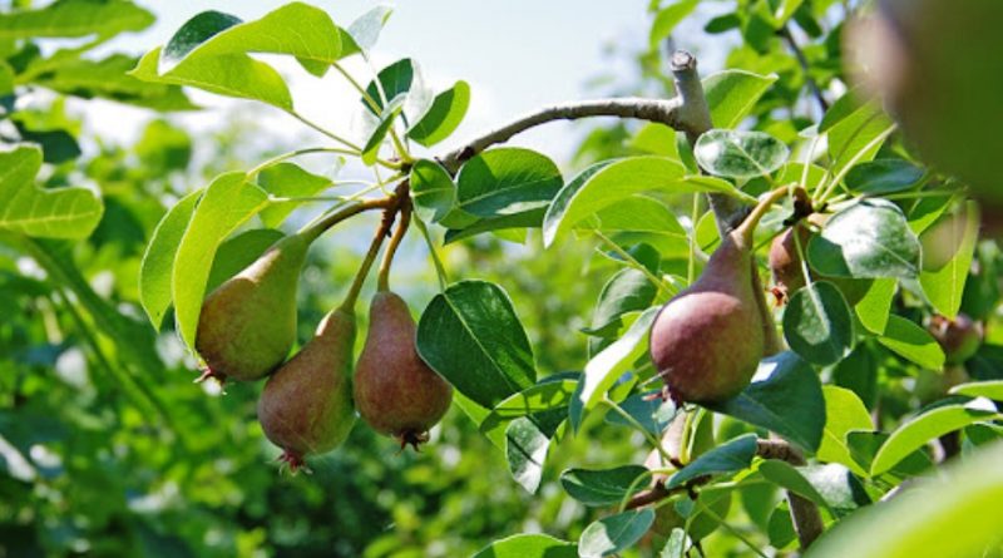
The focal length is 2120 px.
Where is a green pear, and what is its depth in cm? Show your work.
Location: (312, 394)
Endpoints: (286, 462), (345, 310)
Apparent size = √((345 − 286)² + (462 − 310)²) = 163 px
Actual size ≈ 6.5 cm
Depth = focal length × actual size ÷ apparent size = 2120 × 6.5 ÷ 163 = 84.5 cm
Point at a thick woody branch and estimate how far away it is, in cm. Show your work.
Location: (572, 113)
Endpoints: (441, 161), (680, 100)
Apparent size = √((680 − 441)² + (161 − 100)²) = 247 px
Actual size ≈ 10.0 cm
Depth = focal length × actual size ÷ apparent size = 2120 × 10.0 ÷ 247 = 85.8 cm
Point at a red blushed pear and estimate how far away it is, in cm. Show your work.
Location: (715, 325)
Endpoints: (687, 400), (775, 192)
Apparent size = √((775 − 687)² + (400 − 192)²) = 226 px
Actual size ≈ 7.6 cm
Depth = focal length × actual size ÷ apparent size = 2120 × 7.6 ÷ 226 = 71.3 cm
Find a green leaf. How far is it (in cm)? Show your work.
Location: (206, 242)
Endpoints: (178, 331), (240, 172)
Apparent size = √((240 − 178)² + (331 − 172)²) = 171 px
Actual size ≈ 6.7 cm
Depth = focal length × actual size ÷ apparent size = 2120 × 6.7 ÷ 171 = 83.1 cm
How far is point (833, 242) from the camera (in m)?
0.753
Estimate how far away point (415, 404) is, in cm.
82.6
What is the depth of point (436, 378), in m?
0.840
